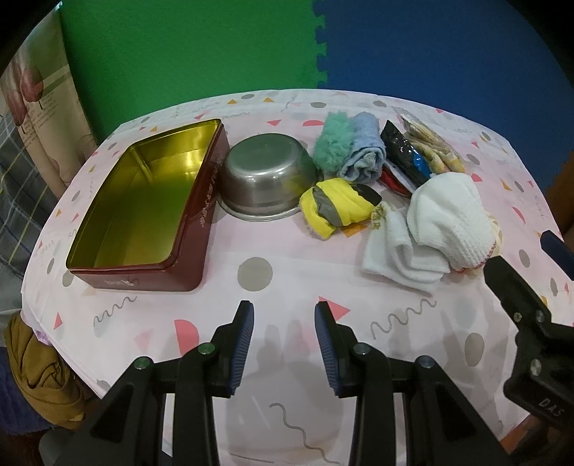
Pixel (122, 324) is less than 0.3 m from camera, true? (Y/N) Y
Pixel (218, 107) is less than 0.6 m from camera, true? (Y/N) Y
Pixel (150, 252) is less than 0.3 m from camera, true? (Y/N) Y
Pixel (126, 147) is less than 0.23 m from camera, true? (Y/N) N
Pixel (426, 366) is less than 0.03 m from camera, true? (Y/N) N
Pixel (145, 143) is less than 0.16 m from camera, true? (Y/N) N
